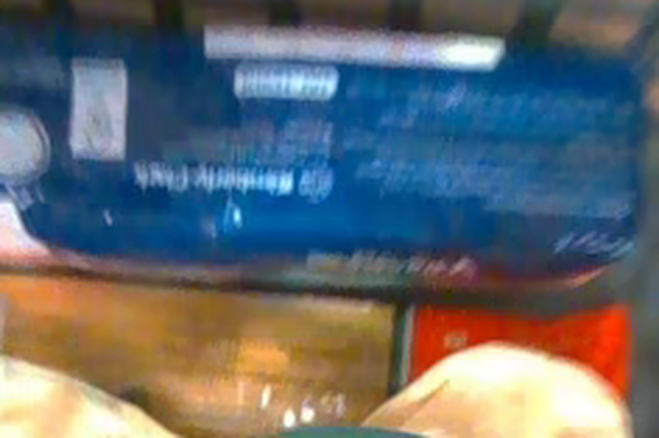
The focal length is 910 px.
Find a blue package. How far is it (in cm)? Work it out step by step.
Position in the image: (375, 154)
Endpoints: (121, 267), (131, 36)
Size in pixels = √((131 - 121)² + (267 - 36)²) = 231 px
Real size ≈ 6.0 cm
Distance = focal length × real size / size in pixels = 910 × 6.0 / 231 = 23.6 cm
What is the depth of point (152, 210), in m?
0.230
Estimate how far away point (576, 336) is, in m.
0.278
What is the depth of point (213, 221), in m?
0.229
